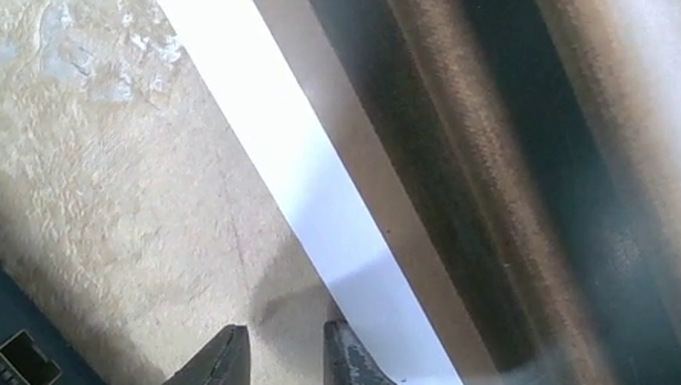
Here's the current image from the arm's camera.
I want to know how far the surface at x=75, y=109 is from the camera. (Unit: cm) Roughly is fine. Estimated at 15 cm.
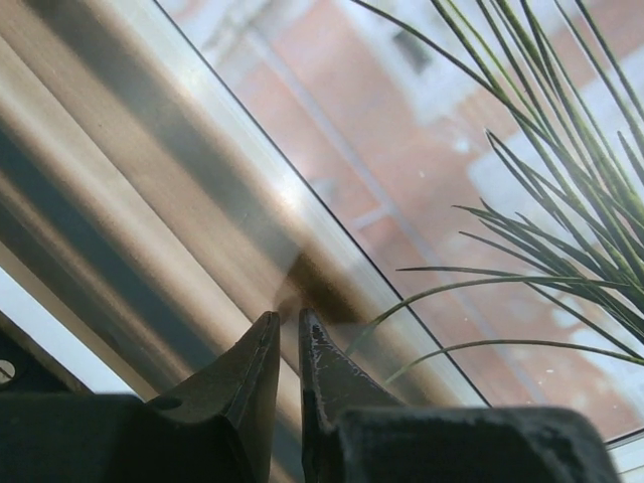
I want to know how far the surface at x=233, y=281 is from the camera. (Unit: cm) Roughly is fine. Estimated at 15 cm.
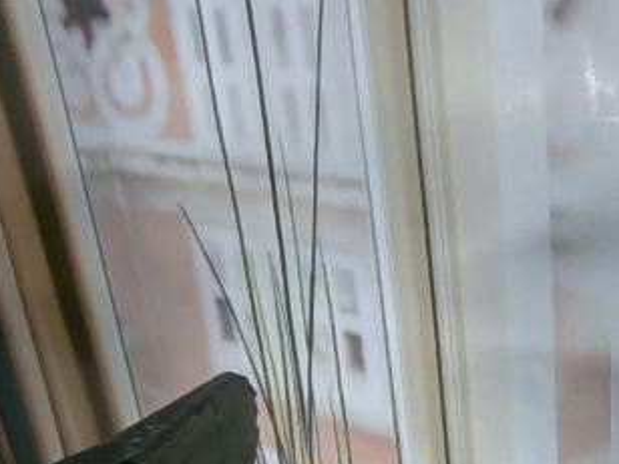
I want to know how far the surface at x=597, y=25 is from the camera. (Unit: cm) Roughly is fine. Estimated at 14 cm.
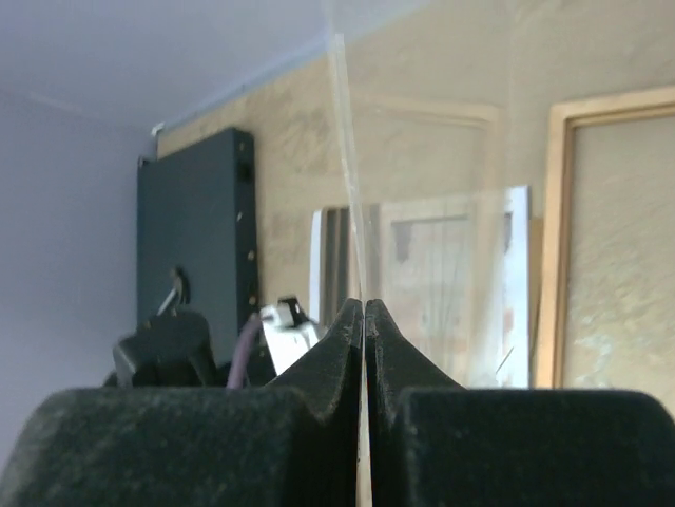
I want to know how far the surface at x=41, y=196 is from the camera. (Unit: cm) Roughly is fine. Estimated at 81 cm.
